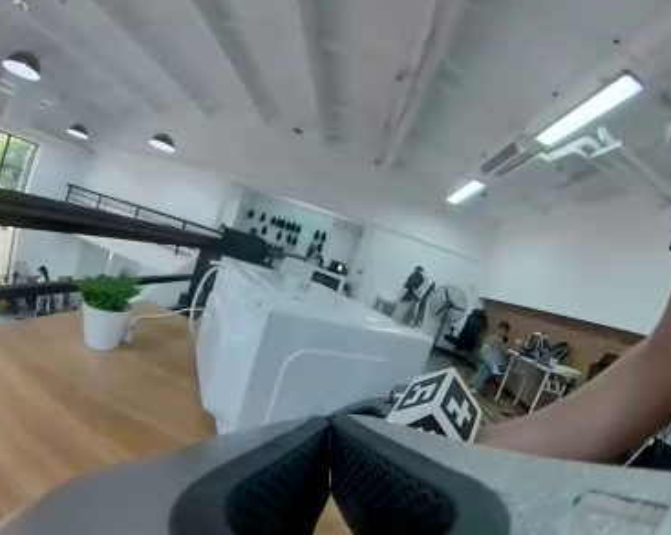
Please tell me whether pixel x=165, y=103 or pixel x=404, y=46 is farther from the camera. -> That would be pixel x=165, y=103.
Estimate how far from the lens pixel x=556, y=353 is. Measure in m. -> Close to 2.82 metres.
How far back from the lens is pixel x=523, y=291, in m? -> 3.95 metres or so.
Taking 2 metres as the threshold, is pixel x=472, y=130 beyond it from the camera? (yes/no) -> Yes
